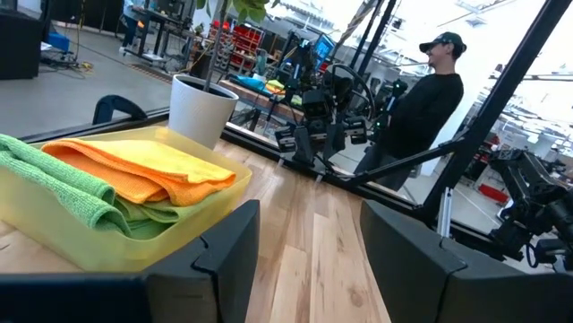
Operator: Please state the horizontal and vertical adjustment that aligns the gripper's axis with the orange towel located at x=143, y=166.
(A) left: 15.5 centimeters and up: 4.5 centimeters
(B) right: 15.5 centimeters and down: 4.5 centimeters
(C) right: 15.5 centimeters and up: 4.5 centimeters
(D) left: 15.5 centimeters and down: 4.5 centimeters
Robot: D
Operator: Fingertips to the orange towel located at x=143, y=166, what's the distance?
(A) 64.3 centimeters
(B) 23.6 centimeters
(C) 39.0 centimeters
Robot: B
